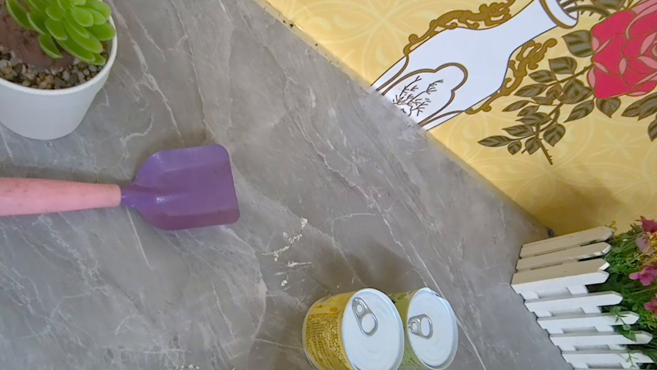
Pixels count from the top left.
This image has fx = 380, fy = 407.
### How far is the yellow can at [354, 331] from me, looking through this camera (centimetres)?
33.1

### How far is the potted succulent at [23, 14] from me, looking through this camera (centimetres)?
21.0

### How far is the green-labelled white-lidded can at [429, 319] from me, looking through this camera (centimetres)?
38.2

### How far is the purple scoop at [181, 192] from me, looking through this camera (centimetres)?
33.3

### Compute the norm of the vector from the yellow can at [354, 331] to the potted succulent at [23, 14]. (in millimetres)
313

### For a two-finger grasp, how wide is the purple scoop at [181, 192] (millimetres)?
67

